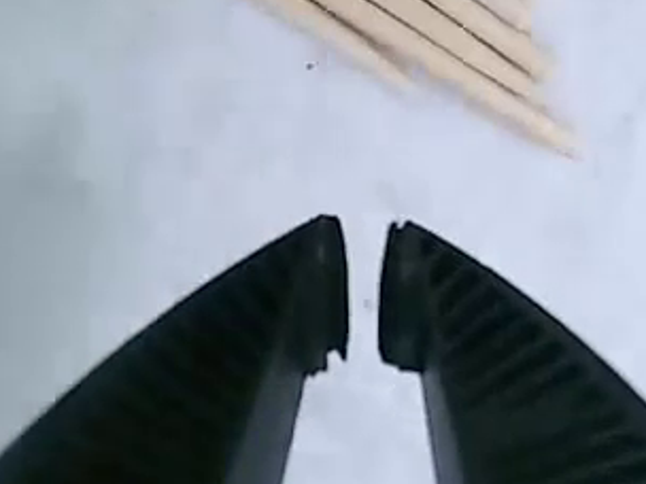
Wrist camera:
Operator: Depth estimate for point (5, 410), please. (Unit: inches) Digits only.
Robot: 9.4
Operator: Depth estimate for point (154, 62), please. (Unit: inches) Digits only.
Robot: 8.7
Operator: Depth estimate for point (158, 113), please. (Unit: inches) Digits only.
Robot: 8.8
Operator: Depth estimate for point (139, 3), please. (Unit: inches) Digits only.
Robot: 8.6
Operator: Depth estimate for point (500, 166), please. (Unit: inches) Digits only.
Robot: 8.6
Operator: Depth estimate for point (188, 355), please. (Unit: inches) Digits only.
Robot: 4.4
